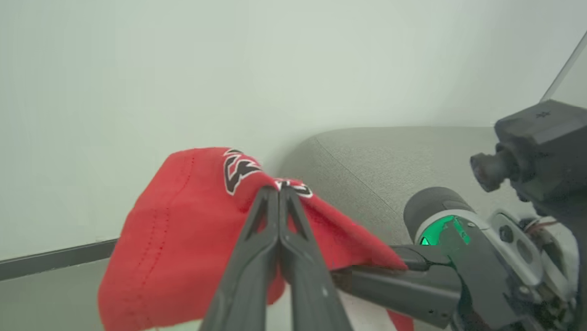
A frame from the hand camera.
> Relative to the camera, is the spot at pixel x=546, y=110 farther off than the spot at pixel x=445, y=46? Write 1 for yes and 0 for no.
0
